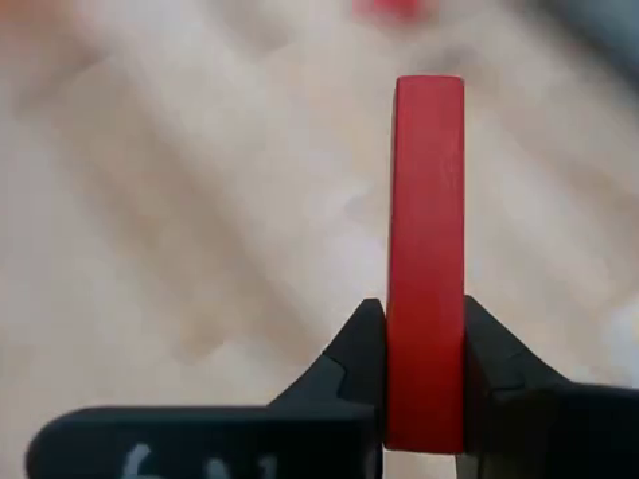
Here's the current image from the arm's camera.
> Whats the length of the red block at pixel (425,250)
7.9 centimetres
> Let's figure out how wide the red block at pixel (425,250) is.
1.5 centimetres
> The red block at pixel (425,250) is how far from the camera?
9.0 centimetres
